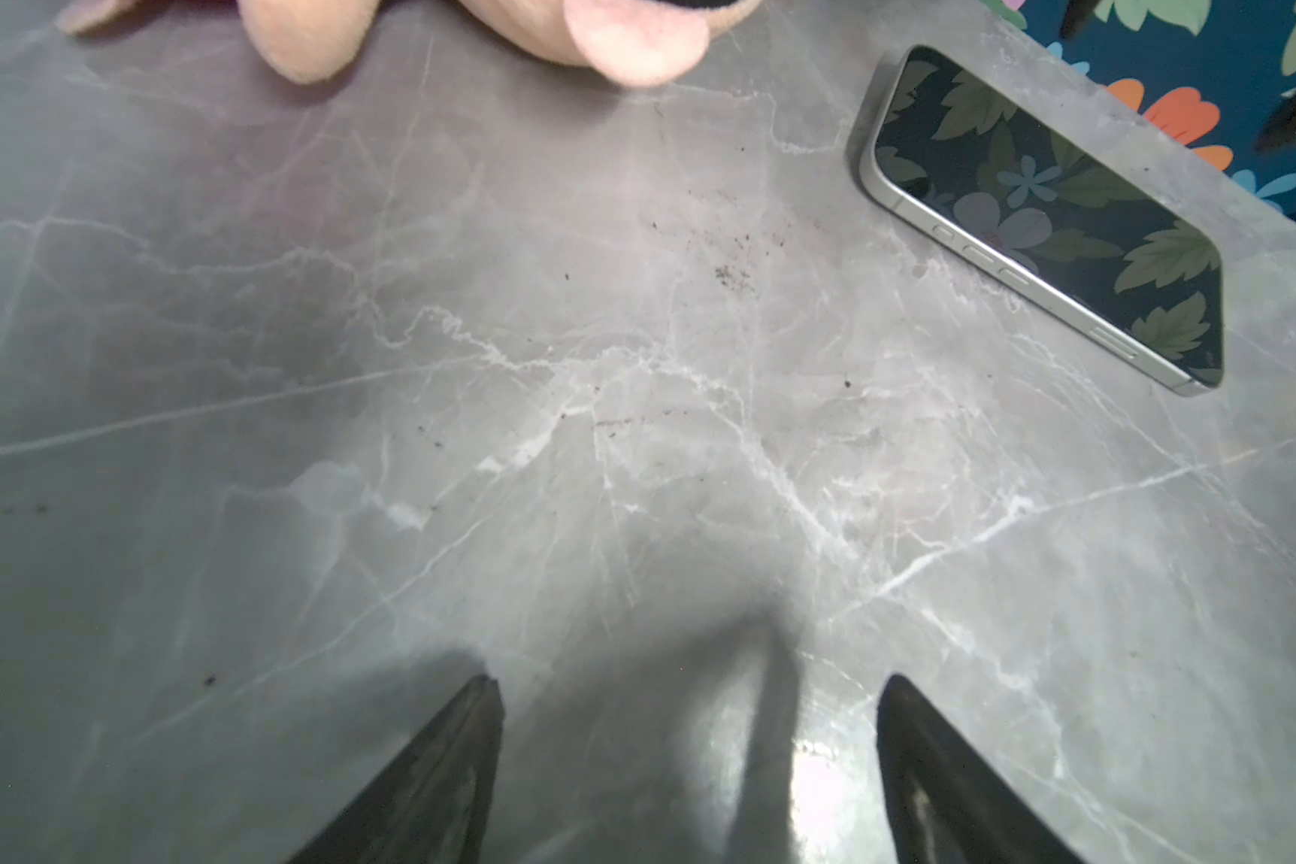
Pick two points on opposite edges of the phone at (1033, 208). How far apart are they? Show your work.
Real span ≈ 14.7 cm
Opposite edges: (881, 109), (1222, 332)
Apparent span = √((1222 - 881)² + (332 - 109)²) = 407 px
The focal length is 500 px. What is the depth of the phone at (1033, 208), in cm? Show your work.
Depth = focal length × real span / apparent span = 500 × 14.7 / 407 = 18.1 cm
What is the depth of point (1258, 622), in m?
0.155
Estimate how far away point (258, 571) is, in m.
0.097
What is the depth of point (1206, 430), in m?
0.176
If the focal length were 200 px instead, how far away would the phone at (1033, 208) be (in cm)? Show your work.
Depth = focal length × real span / apparent span = 200 × 14.7 / 407 = 7.2 cm
